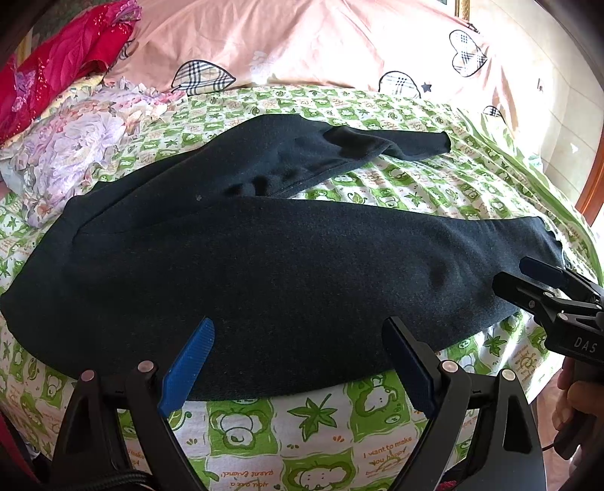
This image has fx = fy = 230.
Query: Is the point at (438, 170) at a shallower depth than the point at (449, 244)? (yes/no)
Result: no
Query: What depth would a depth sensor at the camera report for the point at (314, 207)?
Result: around 20.6 centimeters
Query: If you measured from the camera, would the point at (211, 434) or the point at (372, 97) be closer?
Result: the point at (211, 434)
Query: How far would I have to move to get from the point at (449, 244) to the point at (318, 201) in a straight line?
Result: around 13.9 centimeters
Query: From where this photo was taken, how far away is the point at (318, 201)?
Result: around 21.0 centimeters
